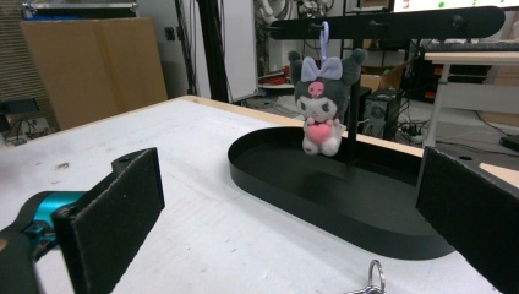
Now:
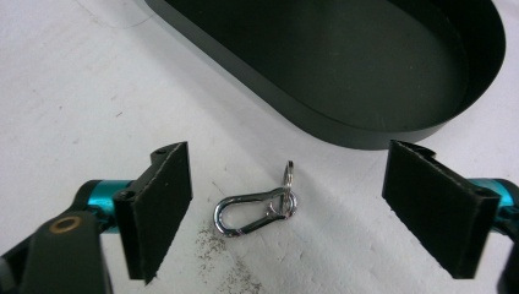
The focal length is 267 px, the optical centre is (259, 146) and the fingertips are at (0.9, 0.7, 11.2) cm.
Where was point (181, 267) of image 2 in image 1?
out of view
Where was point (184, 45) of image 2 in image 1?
[269, 208]
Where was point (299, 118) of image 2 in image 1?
[364, 240]
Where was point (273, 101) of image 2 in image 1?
[343, 232]
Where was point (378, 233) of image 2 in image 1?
out of view
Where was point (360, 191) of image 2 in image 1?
[430, 288]
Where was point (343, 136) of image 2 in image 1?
[399, 249]
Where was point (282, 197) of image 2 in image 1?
[374, 292]
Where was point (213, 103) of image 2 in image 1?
[300, 239]
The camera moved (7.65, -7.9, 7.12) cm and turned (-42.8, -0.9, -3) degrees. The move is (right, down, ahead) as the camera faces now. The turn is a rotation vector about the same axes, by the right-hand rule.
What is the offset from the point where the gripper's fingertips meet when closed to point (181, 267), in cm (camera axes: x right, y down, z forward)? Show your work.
Same point in image 1: out of view, so can't triangulate
Estimated depth: about 14.7 cm
Right of the camera = (x - centre x) * depth / focal length = (181 - 259) * 14.7 / 267 = -4.3 cm
Down from the camera = (y - centre y) * depth / focal length = (267 - 146) * 14.7 / 267 = 6.7 cm
Offset = (right, down, depth) - fingertips = (-4.3, 6.7, 14.7) - (0.9, 0.7, 11.2) = (-5.2, 6.0, 3.5) cm
Between the fingers? no
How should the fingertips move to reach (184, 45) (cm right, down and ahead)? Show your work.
Same point in image 1: (269, 208)
Lens distortion: small
With the camera's turn undone = (269, 208) rotated by (42.8, 0.9, 3) degrees = (277, -6)
Parallax in x = 277 - 184 = 93 px
Pixels from centre = 277 - 259 = 18 px
Depth = (focal length * move right - pixels from centre * move ahead) / parallax = (267 * 7.65 - 18 * 7.12) / 93 = (2042.55 - 128.16) / 93 = 1914.39 / 93 = 20.6 cm
Right of the camera = (x - centre x) * depth / focal length = (184 - 259) * 20.6 / 267 = -5.8 cm
Down from the camera = (y - centre y) * depth / focal length = (45 - 146) * 20.6 / 267 = -7.8 cm
Offset = (right, down, depth) - fingertips = (-5.8, -7.8, 20.6) - (0.9, 0.7, 11.2) = (-6.7, -8.5, 9.4) cm
Between the fingers? no
